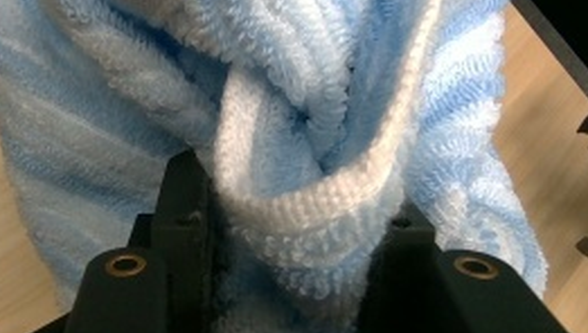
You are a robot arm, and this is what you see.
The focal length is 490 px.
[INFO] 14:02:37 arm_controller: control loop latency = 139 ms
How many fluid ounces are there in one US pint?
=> 16 US fluid ounces
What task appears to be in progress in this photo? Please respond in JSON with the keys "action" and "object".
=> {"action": "grasping", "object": "light blue and white towel"}
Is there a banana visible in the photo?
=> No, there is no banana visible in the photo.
depth from camera for the towel seen at x=257, y=113
I need it in cm.
=> 8.3
Estimate, in the real 3D scene, the distance from the spot at x=233, y=86 to the spot at x=203, y=68. I need it in cm.
=> 1.0
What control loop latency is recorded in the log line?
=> The recorded control loop latency is 139 ms.
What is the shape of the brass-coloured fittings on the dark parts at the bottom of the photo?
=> The brass-coloured fittings are round and ring-like.
how far is the spot at x=194, y=34 from the towel seen at x=257, y=113 in real life
I need it in cm.
=> 1.7
